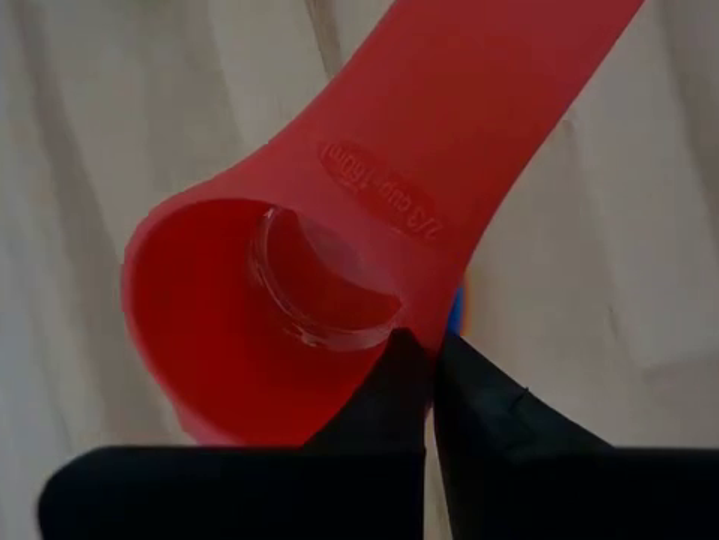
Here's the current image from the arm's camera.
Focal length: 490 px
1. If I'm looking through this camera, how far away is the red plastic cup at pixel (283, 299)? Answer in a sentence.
In camera coordinates, the red plastic cup at pixel (283, 299) has a depth of 5.6 inches.
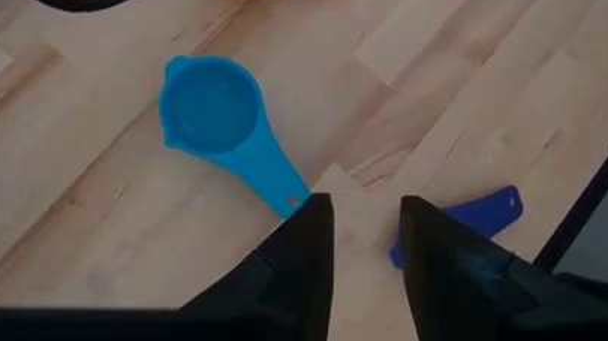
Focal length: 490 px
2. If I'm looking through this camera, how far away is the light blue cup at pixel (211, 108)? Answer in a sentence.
In camera coordinates, the light blue cup at pixel (211, 108) has a depth of 14.4 inches.
